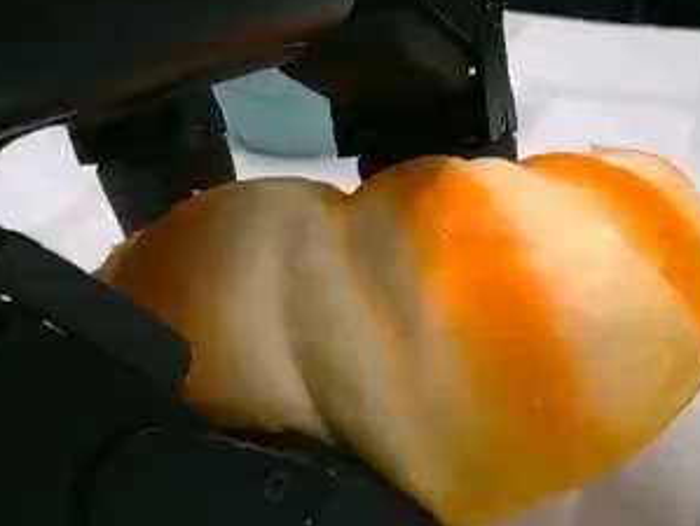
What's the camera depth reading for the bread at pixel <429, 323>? 113 mm
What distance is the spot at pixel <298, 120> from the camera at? 284 mm
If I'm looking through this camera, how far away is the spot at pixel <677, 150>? 305 mm
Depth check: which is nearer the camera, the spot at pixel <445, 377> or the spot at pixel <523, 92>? the spot at pixel <445, 377>
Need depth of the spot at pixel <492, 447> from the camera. 114 mm
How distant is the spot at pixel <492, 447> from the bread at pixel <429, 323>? 18 mm
